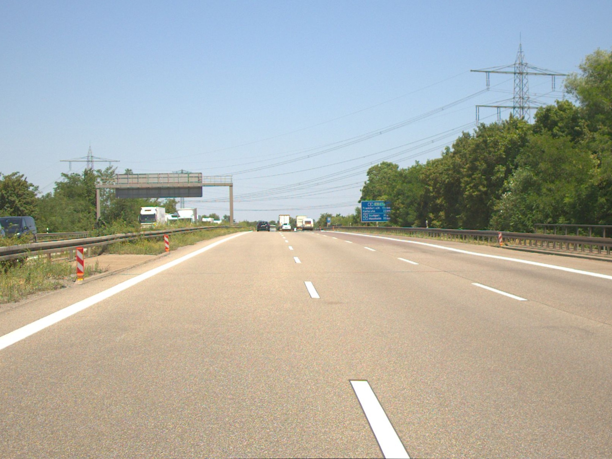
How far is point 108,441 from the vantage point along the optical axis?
867 centimetres

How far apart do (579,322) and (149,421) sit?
10164 mm

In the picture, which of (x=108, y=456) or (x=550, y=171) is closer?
(x=108, y=456)

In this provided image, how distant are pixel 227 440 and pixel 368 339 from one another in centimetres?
725

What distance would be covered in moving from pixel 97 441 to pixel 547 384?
4790 mm

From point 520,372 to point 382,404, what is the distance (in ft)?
8.98

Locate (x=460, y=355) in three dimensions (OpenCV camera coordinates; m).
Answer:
(1.68, 1.36, 14.18)

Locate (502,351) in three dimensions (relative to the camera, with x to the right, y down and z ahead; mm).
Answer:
(2205, 1357, 14681)

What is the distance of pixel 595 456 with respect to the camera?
824 centimetres

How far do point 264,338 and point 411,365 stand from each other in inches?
120

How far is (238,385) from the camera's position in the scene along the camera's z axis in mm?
11551

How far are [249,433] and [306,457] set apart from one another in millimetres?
884

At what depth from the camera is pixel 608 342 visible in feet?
51.6

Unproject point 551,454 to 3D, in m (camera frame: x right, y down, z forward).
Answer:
(1.57, 1.43, 8.36)

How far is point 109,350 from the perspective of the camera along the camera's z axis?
14.5 meters

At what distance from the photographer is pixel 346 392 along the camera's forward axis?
11139 mm

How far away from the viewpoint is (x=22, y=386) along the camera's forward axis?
11559 mm

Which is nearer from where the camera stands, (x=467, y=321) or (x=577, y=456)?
(x=577, y=456)

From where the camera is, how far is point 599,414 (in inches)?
395

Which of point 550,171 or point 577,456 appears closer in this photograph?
point 577,456

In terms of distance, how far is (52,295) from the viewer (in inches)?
945

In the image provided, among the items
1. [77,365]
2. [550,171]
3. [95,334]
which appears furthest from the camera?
[550,171]

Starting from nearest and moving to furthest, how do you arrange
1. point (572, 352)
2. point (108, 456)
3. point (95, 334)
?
1. point (108, 456)
2. point (572, 352)
3. point (95, 334)
